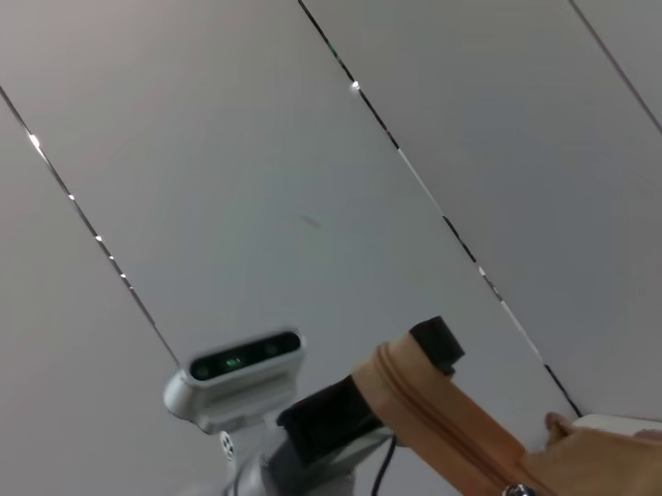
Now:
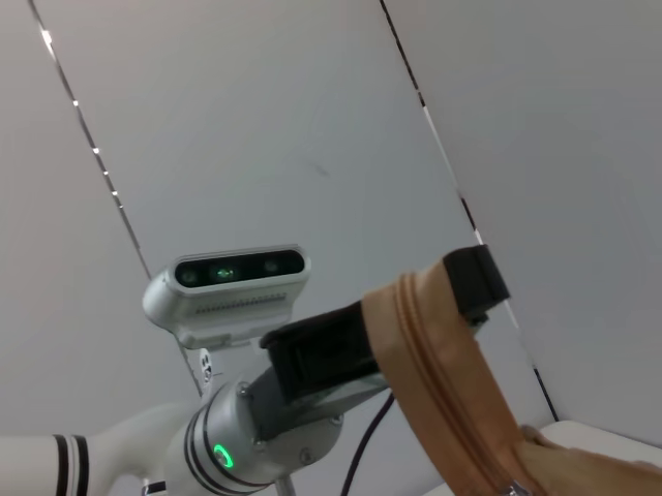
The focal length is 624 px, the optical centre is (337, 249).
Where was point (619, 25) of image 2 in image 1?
[549, 40]
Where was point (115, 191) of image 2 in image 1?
[123, 274]
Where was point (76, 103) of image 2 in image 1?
[71, 197]
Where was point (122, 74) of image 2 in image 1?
[111, 164]
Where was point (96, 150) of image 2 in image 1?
[99, 237]
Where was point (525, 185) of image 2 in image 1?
[500, 197]
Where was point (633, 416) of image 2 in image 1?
[647, 396]
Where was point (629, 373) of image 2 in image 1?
[633, 355]
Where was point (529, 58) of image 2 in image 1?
[477, 82]
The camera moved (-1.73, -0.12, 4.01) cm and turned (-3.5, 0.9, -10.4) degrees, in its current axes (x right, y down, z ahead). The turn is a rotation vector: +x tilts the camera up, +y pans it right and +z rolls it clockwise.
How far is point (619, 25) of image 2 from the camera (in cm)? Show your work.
Match in image 1: (549, 40)
Lens distortion: small
With the camera's turn undone = (549, 40) rotated by (3.5, -0.9, 10.4) degrees = (581, 40)
Shift in x = 581 - 619 = -38 px
Pixels from centre = 581 - 337 = 244 px
Depth = (focal length * move right - pixels from centre * move ahead) / shift = (624 * (-1.73) - 244 * 4.01) / (-38) = (-1079.52 - 978.44) / (-38) = -2057.96 / (-38) = 54.2 cm
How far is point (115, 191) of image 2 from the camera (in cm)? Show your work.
Match in image 1: (123, 274)
Lens distortion: small
With the camera's turn undone = (123, 274) rotated by (3.5, -0.9, 10.4) degrees = (114, 196)
Shift in y = 196 - 191 = 5 px, too small to triangulate
Depth by eye ~ 72.1 cm
